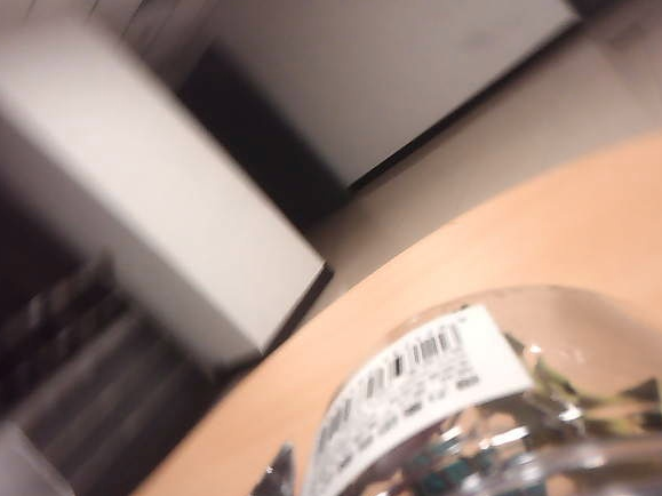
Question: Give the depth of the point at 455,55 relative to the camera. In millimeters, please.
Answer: Roughly 4145 millimeters

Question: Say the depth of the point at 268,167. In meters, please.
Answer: Roughly 5.295 meters

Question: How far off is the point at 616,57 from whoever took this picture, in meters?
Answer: Roughly 2.979 meters

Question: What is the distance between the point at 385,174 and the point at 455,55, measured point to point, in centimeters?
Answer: Roughly 124.8 centimeters

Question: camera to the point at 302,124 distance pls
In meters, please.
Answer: Roughly 4.936 meters

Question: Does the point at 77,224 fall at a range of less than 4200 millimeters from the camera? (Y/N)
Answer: Y

